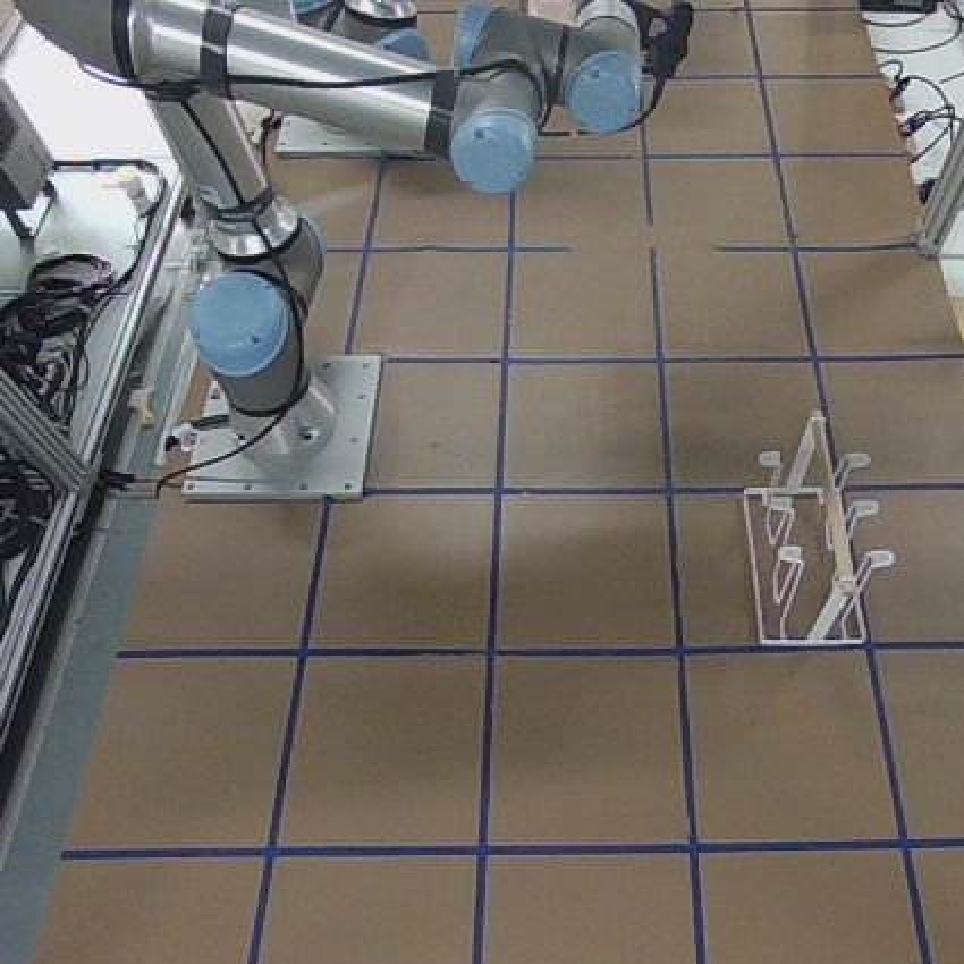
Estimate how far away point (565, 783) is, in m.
0.984
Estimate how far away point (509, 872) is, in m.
0.934
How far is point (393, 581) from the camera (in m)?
1.114
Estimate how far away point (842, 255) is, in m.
1.406
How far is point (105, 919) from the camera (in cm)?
91.2
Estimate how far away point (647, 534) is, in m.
1.147
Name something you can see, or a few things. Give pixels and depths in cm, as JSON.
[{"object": "white wire cup rack", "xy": [808, 574], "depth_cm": 110.9}]
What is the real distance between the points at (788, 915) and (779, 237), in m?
1.068
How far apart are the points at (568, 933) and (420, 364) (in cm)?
83.3
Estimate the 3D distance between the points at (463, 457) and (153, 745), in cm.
54.2
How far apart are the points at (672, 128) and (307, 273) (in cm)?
82.0
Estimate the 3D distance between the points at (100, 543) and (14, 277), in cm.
84.7
